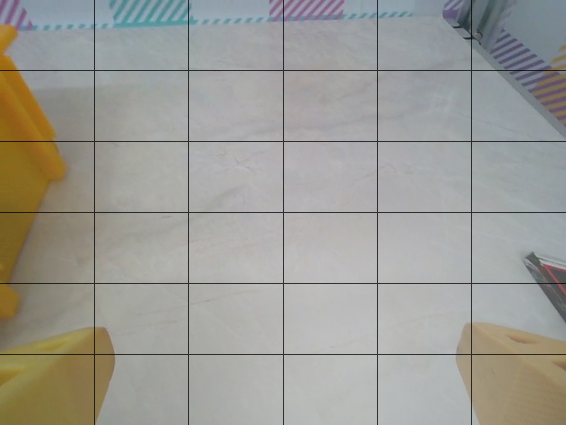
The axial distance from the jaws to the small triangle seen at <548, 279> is 0.074 m.
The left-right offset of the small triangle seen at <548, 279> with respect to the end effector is 0.134 m right.
